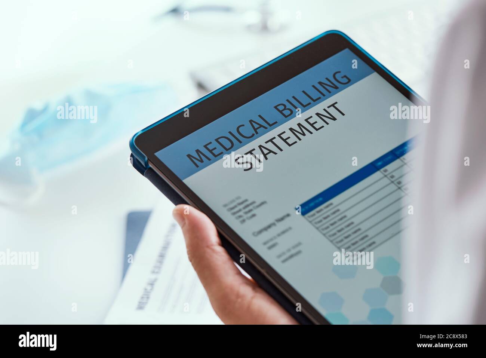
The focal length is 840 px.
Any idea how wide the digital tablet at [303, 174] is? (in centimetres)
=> 16cm
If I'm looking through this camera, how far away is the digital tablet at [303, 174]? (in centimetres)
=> Around 57cm.
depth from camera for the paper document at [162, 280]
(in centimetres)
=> 69cm.
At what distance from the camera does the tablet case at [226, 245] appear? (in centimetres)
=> Roughly 56cm from the viewpoint.
